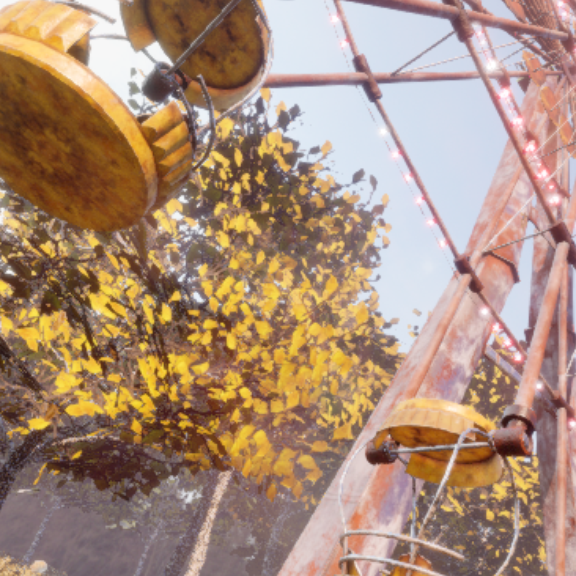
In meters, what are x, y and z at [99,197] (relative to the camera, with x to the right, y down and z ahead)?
(-1.47, -0.73, 4.28)

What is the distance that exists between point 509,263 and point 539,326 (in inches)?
317

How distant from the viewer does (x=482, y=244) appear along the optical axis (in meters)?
10.5

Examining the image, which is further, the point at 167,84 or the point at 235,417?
the point at 235,417

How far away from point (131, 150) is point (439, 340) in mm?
6277

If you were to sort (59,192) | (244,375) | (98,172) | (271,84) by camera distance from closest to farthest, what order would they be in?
(98,172) → (59,192) → (271,84) → (244,375)

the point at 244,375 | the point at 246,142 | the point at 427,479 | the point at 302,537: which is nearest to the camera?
the point at 427,479

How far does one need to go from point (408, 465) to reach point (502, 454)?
1614 millimetres

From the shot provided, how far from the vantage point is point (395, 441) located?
23.0ft

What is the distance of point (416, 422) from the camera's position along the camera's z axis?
223 inches

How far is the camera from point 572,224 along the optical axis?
8754mm

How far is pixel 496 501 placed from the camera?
1451 inches

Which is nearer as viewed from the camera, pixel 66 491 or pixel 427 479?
pixel 427 479

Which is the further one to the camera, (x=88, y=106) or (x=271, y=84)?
(x=271, y=84)

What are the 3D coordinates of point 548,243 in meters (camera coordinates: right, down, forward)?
(9.06, -1.55, 16.37)

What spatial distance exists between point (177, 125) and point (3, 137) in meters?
1.33

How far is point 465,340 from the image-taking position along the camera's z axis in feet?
39.6

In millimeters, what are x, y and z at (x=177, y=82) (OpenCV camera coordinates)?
(-1251, -2398, 6077)

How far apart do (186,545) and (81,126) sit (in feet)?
133

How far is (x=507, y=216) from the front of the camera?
15.1 m

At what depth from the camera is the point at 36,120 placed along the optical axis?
389 centimetres

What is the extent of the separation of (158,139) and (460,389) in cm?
993

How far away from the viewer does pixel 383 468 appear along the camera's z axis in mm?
9705
